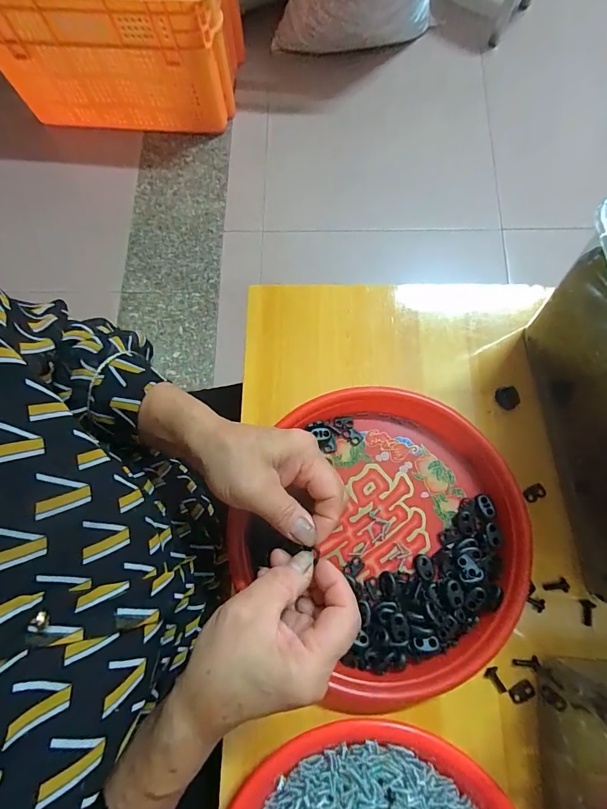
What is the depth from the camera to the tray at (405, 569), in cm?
32.7
